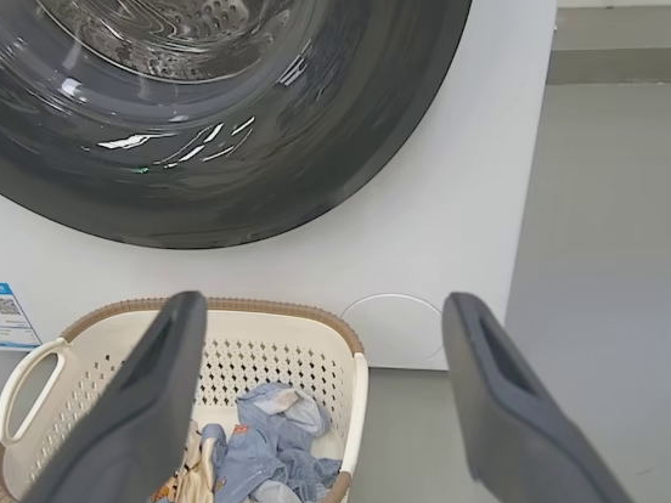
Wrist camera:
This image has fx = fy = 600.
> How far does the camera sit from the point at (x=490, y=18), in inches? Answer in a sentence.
The point at (x=490, y=18) appears at a camera distance of 15.2 in.
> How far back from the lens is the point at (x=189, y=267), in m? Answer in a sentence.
The range from the camera to the point at (x=189, y=267) is 0.557 m.
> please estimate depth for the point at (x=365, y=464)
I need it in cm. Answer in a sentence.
The camera sees the point at (x=365, y=464) at a depth of 56.2 cm.
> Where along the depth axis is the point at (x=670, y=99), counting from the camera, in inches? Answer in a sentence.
The point at (x=670, y=99) has a depth from the camera of 42.7 in.
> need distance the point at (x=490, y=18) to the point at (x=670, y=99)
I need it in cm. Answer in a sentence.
The 3D distance between the point at (x=490, y=18) and the point at (x=670, y=99) comes to 86.5 cm.
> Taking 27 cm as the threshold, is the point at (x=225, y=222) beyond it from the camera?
yes
